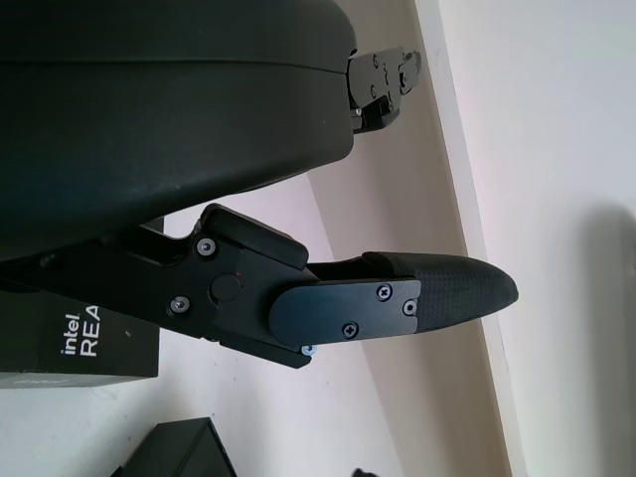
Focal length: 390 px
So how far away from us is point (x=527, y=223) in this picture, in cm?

It's roughly 46.7 cm from the lens.

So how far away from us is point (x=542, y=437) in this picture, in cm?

It's roughly 55.1 cm from the lens.

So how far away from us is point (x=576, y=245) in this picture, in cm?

It's roughly 47.0 cm from the lens.

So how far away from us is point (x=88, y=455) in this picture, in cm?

It's roughly 17.7 cm from the lens.

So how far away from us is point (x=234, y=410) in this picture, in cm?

It's roughly 27.3 cm from the lens.

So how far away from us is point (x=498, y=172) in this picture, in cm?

It's roughly 45.4 cm from the lens.

